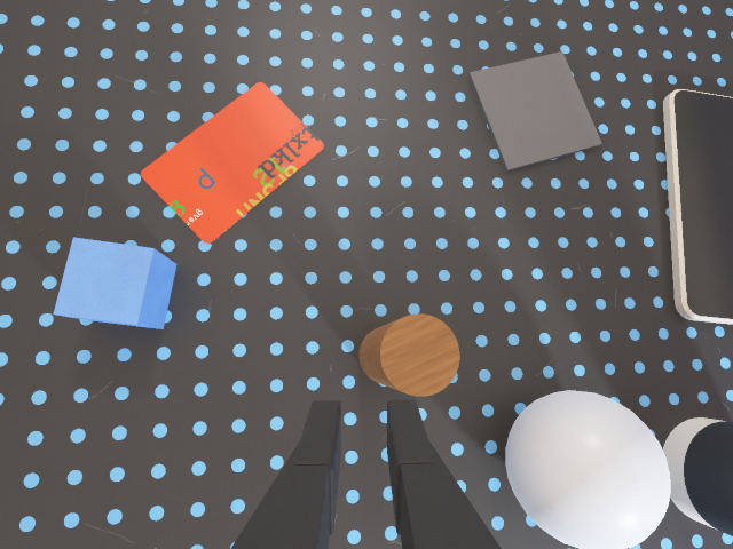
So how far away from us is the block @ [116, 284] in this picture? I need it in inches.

7.4 inches.

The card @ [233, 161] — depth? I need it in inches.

9.4 inches.

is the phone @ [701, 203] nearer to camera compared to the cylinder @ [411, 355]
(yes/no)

No.

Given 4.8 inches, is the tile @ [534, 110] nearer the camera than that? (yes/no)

No.

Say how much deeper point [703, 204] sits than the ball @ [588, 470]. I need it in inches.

3.7 inches.

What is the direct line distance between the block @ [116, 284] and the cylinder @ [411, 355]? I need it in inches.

5.1 inches.

